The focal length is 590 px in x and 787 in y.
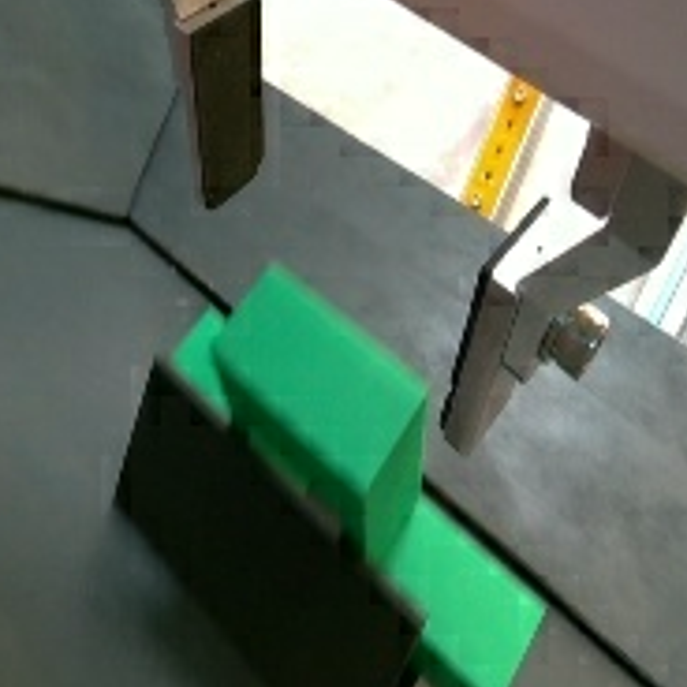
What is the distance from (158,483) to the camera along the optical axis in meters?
0.213

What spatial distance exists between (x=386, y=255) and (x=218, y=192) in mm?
357

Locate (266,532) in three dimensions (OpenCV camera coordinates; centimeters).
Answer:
(-2.6, 4.7, 19.2)

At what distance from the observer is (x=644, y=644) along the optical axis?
0.358 metres

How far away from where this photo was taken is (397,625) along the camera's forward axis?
171 millimetres

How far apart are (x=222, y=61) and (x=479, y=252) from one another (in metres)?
0.386

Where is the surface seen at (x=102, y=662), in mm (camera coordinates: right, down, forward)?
(-71, 71, 163)

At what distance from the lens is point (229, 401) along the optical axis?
7.58 inches

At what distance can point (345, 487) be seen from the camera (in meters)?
0.162

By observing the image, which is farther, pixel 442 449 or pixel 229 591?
pixel 442 449

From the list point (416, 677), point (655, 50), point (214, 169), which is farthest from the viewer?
point (416, 677)

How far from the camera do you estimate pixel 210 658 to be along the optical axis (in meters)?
0.187

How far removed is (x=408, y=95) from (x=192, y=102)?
533 mm

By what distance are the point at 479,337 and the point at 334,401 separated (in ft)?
0.204

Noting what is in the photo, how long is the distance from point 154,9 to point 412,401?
0.563m

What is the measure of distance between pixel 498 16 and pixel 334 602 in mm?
143

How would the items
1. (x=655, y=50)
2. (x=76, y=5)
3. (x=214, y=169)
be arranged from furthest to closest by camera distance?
(x=76, y=5) > (x=214, y=169) > (x=655, y=50)

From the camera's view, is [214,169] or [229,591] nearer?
[214,169]

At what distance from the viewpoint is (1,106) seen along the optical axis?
43.4 cm

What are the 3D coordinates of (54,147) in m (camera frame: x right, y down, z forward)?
(-0.238, -0.121, 0.472)

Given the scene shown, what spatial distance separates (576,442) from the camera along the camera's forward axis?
1.385ft

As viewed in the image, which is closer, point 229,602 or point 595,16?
point 595,16

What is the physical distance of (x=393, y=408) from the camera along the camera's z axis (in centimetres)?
16.5
